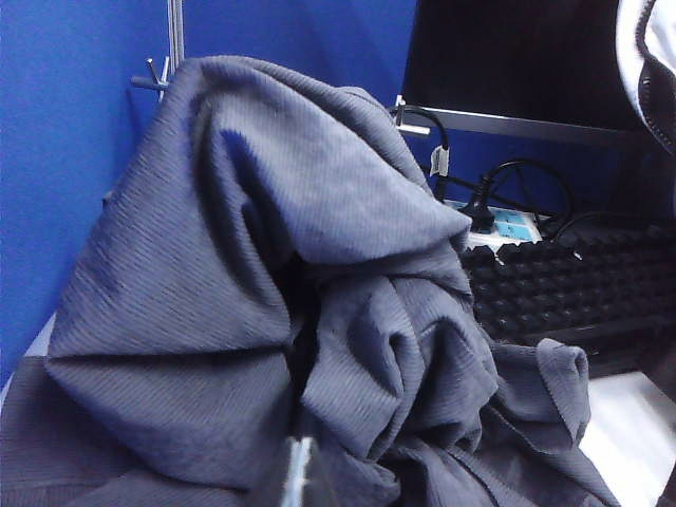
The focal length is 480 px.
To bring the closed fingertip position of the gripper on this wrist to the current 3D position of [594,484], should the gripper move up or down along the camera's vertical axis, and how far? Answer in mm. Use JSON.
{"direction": "down", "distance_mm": 85}

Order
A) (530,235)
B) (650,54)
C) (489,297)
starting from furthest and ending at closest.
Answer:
(530,235), (489,297), (650,54)

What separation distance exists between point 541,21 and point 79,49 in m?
0.35

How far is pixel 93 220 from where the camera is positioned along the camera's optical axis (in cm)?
36.9

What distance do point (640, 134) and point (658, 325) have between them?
0.601 feet

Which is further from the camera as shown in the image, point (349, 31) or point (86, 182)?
point (349, 31)

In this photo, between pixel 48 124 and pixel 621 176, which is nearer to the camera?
pixel 48 124

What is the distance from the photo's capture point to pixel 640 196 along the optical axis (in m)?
0.53

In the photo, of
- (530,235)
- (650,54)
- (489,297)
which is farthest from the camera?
(530,235)

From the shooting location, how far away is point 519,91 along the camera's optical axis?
1.380ft

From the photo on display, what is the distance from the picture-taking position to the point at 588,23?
391mm

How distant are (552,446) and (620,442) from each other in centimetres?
7.2

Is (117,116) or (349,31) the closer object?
(117,116)

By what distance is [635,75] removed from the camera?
0.30 metres

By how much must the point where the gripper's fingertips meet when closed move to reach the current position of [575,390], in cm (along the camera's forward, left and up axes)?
(16.8, -13.3, -3.6)

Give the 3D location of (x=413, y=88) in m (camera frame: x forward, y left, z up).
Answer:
(0.424, -0.059, 0.147)

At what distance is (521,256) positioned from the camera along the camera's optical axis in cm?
43.2

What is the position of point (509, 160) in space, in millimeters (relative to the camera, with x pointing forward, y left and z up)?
(514, -174, 101)

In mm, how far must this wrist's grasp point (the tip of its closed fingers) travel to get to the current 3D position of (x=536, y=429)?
223

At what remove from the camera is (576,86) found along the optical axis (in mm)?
418

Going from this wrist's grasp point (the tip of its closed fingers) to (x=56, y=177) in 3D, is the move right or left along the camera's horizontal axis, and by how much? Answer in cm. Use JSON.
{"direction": "left", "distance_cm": 18.0}

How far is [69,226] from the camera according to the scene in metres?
0.34

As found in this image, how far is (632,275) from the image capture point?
42.3 centimetres

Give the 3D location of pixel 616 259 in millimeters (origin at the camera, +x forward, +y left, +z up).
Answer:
(442, -247, -4)

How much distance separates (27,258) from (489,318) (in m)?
0.31

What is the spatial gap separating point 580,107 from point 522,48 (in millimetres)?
78

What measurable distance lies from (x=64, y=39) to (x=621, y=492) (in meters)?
0.44
